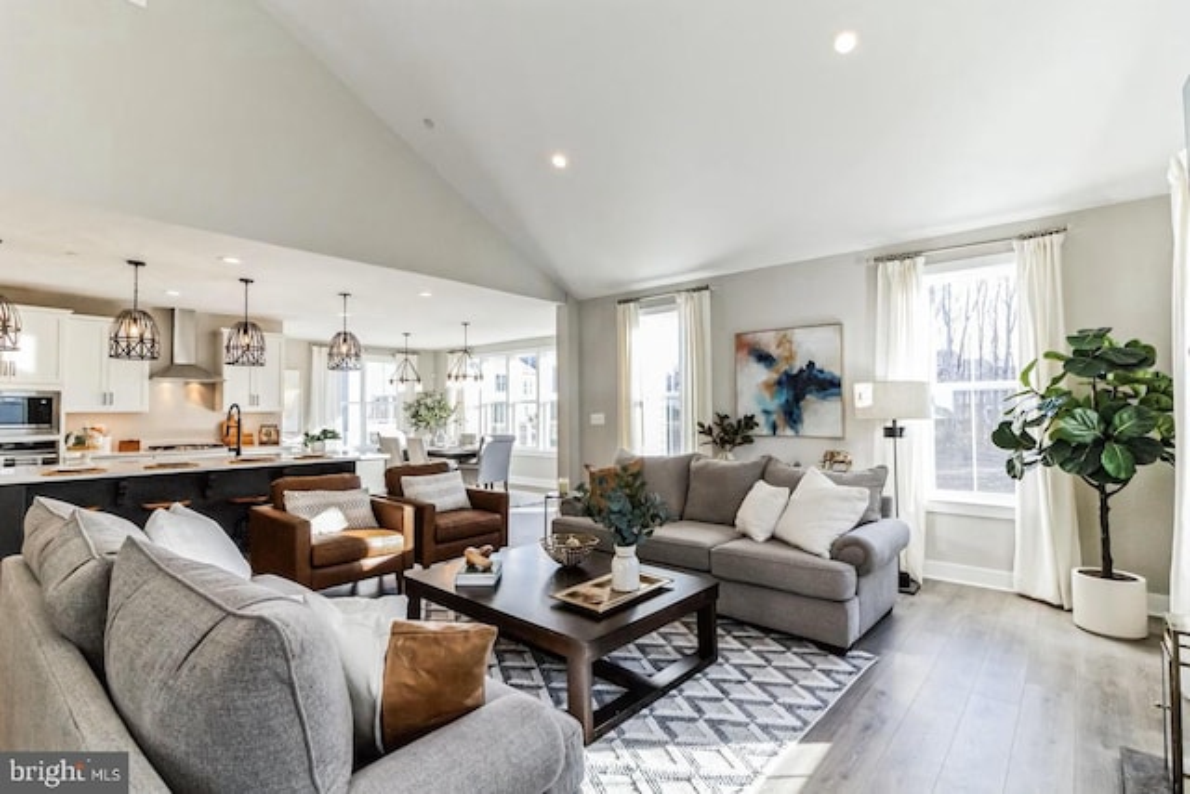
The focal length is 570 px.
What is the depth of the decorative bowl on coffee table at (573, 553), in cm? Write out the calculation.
Edge pixels: (541, 542), (599, 543)
True size ≈ 31.7 cm
Size in the image = √((599 − 541)² + (543 − 542)²) = 58 px
Depth = focal length × true size ÷ size in the image = 570 × 31.7 ÷ 58 = 311.5 cm
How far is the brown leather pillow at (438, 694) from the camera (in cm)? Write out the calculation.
Edge pixels: (396, 620), (396, 749)
True size ≈ 28.9 cm
Size in the image = 749 − 620 = 129 px
Depth = focal length × true size ÷ size in the image = 570 × 28.9 ÷ 129 = 127.7 cm
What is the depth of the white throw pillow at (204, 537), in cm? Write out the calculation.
Edge pixels: (146, 522), (251, 569)
True size ≈ 41.4 cm
Size in the image = √((251 − 146)² + (569 − 522)²) = 115 px
Depth = focal length × true size ÷ size in the image = 570 × 41.4 ÷ 115 = 205.2 cm
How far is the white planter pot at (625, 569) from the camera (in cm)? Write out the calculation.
Edge pixels: (625, 546), (625, 593)
True size ≈ 22.4 cm
Size in the image = 593 − 546 = 47 px
Depth = focal length × true size ÷ size in the image = 570 × 22.4 ÷ 47 = 271.7 cm
